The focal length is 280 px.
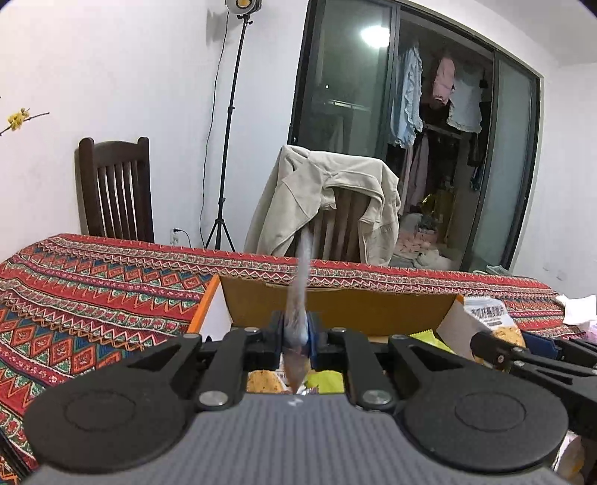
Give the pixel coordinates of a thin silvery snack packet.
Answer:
(300, 294)

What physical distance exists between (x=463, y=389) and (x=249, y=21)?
6.384ft

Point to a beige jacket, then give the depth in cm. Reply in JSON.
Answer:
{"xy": [328, 205], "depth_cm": 108.1}

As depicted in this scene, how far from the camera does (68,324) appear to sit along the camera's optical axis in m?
0.257

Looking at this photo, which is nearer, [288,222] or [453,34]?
[288,222]

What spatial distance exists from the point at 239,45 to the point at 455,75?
87.58 inches

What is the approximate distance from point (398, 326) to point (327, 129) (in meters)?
1.749

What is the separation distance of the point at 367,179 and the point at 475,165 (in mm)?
2943

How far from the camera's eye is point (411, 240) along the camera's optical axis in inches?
130.59

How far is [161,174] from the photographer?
1.108 metres

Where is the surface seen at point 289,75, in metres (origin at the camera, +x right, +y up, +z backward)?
(-0.045, 1.115, -1.549)

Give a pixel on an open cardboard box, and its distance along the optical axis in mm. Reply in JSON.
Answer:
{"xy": [336, 310], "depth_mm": 336}

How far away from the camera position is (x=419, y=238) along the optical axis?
11.281 ft

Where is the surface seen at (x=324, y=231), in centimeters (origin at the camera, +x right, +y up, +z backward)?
(11.2, 7.1, -114.2)

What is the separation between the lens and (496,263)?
226.6 centimetres

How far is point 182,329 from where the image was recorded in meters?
0.311

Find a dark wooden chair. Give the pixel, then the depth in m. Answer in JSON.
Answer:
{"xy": [112, 186], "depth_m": 0.711}

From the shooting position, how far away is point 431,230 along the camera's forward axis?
3598 millimetres

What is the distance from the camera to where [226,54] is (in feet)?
4.433

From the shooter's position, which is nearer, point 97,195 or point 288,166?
point 97,195

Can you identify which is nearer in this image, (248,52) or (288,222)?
(288,222)
